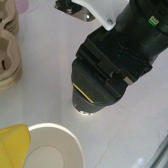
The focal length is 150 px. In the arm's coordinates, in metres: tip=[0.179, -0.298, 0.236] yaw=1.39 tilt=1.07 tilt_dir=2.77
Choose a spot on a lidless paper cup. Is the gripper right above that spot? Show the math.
Lidless paper cup: pixel (54, 148)
Going straight down, the gripper lands at: (76, 152)
Error right in the image ≈ -0.023 m
Error up in the image ≈ 0.015 m
Image right, in the arm's axes = (cos(yaw), sin(yaw)) = (cos(1.39), sin(1.39)) = (0.180, 0.984)
Image up, in the arm's axes = (-sin(yaw), cos(yaw)) = (-0.984, 0.180)
Move = error right × image right + error up × image up = -0.023 × (0.180, 0.984) + 0.015 × (-0.984, 0.180) = (-0.019, -0.020) m
Target = tip + move = (0.179, -0.298) + (-0.019, -0.020) = (0.160, -0.318) m
Distance to move = √((-0.019)² + (-0.020)²) = 0.028 m
Lined up (within 0.02 m)? 0.028 ≥ 0.02, so no
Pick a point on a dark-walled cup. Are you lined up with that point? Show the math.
Dark-walled cup: pixel (84, 106)
Going straight down, the gripper lands at: (76, 152)
Error right in the image ≈ 0.014 m
Error up in the image ≈ 0.075 m
Image right, in the arm's axes = (cos(yaw), sin(yaw)) = (cos(1.39), sin(1.39)) = (0.180, 0.984)
Image up, in the arm's axes = (-sin(yaw), cos(yaw)) = (-0.984, 0.180)
Move = error right × image right + error up × image up = 0.014 × (0.180, 0.984) + 0.075 × (-0.984, 0.180) = (-0.071, 0.027) m
Target = tip + move = (0.179, -0.298) + (-0.071, 0.027) = (0.108, -0.271) m
Distance to move = √((-0.071)² + 0.027²) = 0.076 m
Lined up (within 0.02 m)? 0.076 ≥ 0.02, so no
